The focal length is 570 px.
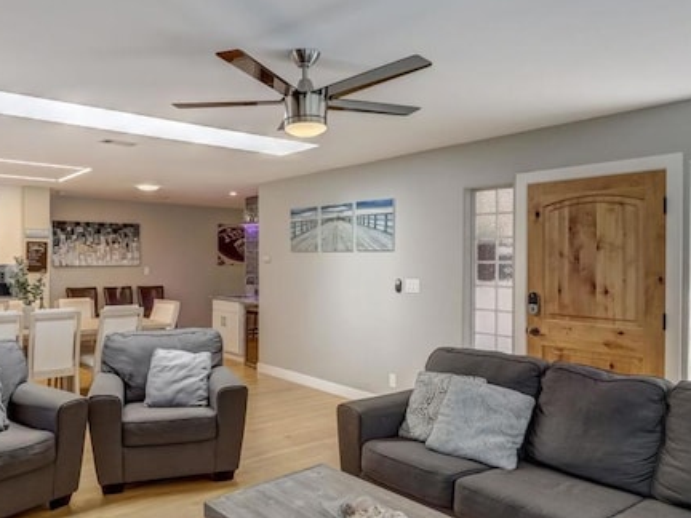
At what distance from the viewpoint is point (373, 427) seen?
3.14 m

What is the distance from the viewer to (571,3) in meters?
2.28

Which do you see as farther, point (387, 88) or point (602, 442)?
point (387, 88)

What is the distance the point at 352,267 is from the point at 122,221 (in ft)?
15.9

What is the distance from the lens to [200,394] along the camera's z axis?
11.9ft

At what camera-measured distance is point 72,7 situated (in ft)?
6.87

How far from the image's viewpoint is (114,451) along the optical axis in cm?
318

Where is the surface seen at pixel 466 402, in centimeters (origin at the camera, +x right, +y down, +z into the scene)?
(61, 74, 300)

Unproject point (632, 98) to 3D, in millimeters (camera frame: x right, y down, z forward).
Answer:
(1669, -940, 3574)

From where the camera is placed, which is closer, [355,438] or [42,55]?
[42,55]

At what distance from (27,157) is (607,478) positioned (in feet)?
16.6

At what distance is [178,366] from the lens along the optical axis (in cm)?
365

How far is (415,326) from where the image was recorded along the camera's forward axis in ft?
17.0

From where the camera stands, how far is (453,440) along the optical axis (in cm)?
290

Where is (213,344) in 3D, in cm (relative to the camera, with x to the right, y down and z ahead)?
(-96, 62, 402)

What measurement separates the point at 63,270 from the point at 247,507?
24.3 ft

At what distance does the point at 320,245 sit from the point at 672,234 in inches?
131

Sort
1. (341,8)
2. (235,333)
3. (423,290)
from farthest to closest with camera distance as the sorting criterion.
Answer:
(235,333) → (423,290) → (341,8)

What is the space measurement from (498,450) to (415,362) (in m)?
2.36

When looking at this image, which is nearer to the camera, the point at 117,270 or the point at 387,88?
the point at 387,88

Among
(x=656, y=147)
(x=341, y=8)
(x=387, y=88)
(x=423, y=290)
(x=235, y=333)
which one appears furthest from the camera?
(x=235, y=333)

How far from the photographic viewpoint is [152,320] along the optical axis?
6.02 m

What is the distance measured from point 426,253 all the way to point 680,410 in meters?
2.70
